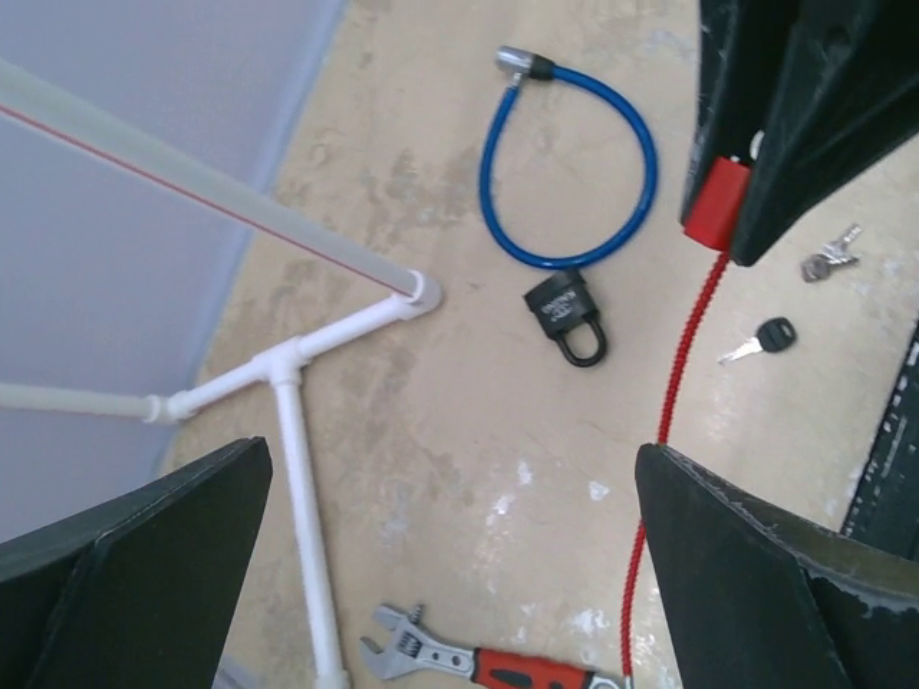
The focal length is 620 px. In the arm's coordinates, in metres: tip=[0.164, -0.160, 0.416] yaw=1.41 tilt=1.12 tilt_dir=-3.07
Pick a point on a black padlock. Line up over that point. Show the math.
Black padlock: pixel (569, 316)
Where the gripper would land: (687, 480)
Gap right in the image ≈ -0.088 m
Gap up in the image ≈ 0.144 m
Image right, in the arm's axes = (cos(yaw), sin(yaw)) = (cos(1.41), sin(1.41)) = (0.160, 0.987)
Image up, in the arm's axes = (-sin(yaw), cos(yaw)) = (-0.987, 0.160)
Move = gap right × image right + gap up × image up = -0.088 × (0.160, 0.987) + 0.144 × (-0.987, 0.160) = (-0.156, -0.064) m
Target = tip + move = (0.164, -0.160) + (-0.156, -0.064) = (0.008, -0.224) m
Distance to move = √((-0.156)² + (-0.064)²) = 0.169 m
Lined up before moving (within 0.02 m)? 0.169 ≥ 0.02, so no
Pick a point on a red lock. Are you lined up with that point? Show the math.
Red lock: pixel (715, 201)
Where the gripper would land: (687, 480)
Gap right in the image ≈ 0.059 m
Gap up in the image ≈ 0.093 m
Image right, in the arm's axes = (cos(yaw), sin(yaw)) = (cos(1.41), sin(1.41)) = (0.160, 0.987)
Image up, in the arm's axes = (-sin(yaw), cos(yaw)) = (-0.987, 0.160)
Move = gap right × image right + gap up × image up = 0.059 × (0.160, 0.987) + 0.093 × (-0.987, 0.160) = (-0.082, 0.073) m
Target = tip + move = (0.164, -0.160) + (-0.082, 0.073) = (0.082, -0.087) m
Distance to move = √((-0.082)² + 0.073²) = 0.110 m
Lined up (within 0.02 m)? 0.110 ≥ 0.02, so no
